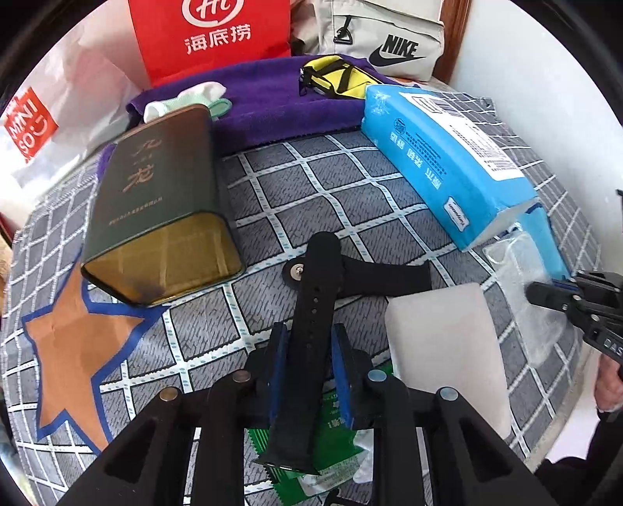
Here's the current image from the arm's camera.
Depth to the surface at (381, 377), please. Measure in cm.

8 cm

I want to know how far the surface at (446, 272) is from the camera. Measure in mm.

142 mm

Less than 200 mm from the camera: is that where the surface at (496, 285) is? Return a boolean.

true

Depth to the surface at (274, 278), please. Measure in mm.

137 mm

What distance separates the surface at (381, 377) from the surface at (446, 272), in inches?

4 in

